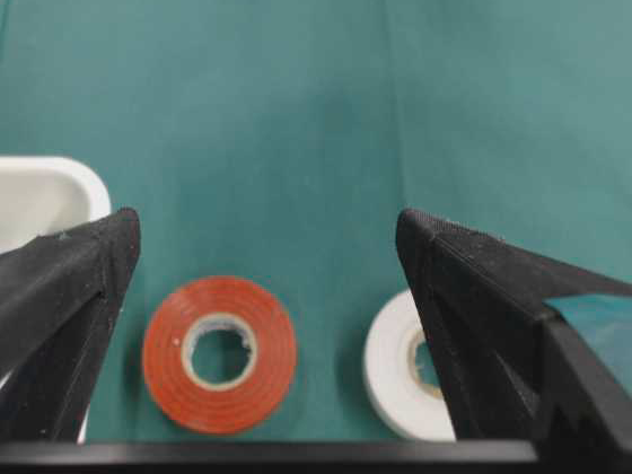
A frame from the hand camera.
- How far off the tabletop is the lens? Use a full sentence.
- The camera is 36.3 centimetres above the tabletop.
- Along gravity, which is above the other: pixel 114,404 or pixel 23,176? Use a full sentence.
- Of pixel 114,404 and pixel 23,176, pixel 23,176 is higher.
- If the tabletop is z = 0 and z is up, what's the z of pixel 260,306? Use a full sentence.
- Measured up from the tabletop, pixel 260,306 is at 1.8 centimetres.
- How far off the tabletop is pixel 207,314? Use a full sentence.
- Measured up from the tabletop, pixel 207,314 is at 1.8 centimetres.
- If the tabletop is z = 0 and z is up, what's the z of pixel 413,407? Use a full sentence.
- Measured up from the tabletop, pixel 413,407 is at 1.9 centimetres.
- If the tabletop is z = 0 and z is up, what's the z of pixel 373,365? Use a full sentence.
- Measured up from the tabletop, pixel 373,365 is at 1.8 centimetres.
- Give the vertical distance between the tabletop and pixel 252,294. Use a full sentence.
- Measured up from the tabletop, pixel 252,294 is at 1.9 centimetres.
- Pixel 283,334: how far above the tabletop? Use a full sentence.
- Measured up from the tabletop, pixel 283,334 is at 1.8 centimetres.
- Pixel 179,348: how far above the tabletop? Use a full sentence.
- Measured up from the tabletop, pixel 179,348 is at 1.8 centimetres.
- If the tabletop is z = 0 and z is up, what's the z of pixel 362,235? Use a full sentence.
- Relative to the tabletop, the height of pixel 362,235 is 0.0 centimetres.
